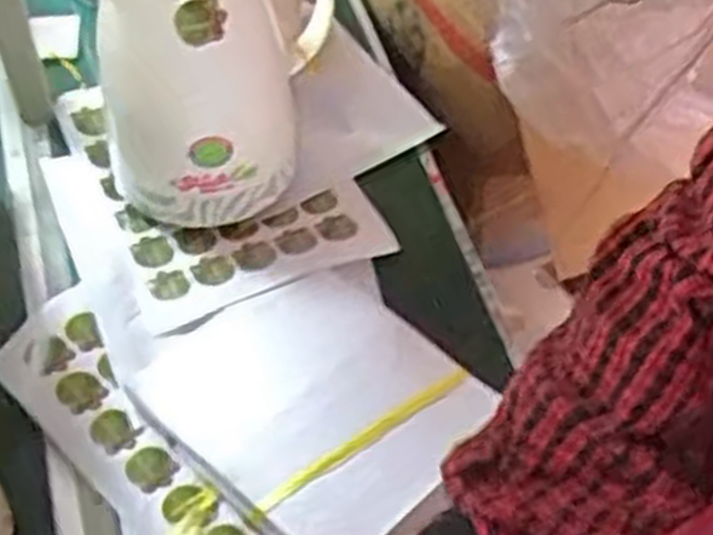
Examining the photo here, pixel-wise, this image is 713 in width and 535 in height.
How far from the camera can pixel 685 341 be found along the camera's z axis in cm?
44.2

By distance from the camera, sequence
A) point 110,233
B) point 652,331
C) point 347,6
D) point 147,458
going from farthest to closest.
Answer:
point 347,6, point 110,233, point 147,458, point 652,331

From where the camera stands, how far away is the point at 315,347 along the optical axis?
2.682 feet

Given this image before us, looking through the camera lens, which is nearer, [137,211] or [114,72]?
[114,72]

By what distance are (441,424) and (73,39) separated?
59.3cm

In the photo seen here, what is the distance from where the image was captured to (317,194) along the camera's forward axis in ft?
3.127

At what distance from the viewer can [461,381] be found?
80.2cm

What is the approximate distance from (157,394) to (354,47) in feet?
1.328

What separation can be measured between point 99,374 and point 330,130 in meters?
0.307

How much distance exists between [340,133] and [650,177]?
0.992ft

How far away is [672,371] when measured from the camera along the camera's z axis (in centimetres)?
44.5

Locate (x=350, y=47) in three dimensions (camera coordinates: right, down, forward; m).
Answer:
(-0.006, -0.208, 1.027)

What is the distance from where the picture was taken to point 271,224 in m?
0.931

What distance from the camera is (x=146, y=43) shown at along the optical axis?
31.66 inches

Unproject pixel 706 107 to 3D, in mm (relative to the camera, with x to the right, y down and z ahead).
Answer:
(313, -142, 957)

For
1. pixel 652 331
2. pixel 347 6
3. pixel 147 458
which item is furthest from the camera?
pixel 347 6

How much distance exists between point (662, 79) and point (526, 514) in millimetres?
592

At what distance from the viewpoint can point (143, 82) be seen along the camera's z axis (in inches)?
32.69

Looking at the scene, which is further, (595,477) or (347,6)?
(347,6)

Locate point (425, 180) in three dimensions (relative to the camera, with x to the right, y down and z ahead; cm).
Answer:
(6.4, -8.0, 98.8)

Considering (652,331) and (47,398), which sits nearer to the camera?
(652,331)

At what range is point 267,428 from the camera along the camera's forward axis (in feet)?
2.541

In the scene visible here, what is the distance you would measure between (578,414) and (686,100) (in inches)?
22.40
